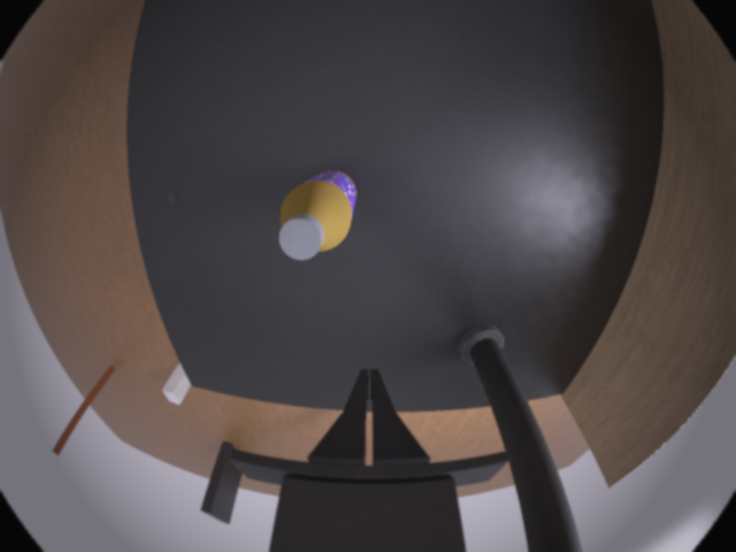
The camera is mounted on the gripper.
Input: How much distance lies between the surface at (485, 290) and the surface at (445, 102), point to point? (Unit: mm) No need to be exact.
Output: ~302 millimeters.
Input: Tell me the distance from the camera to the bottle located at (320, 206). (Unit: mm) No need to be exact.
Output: ~197 millimeters.
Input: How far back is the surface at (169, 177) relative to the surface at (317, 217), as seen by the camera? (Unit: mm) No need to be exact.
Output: ~129 millimeters.
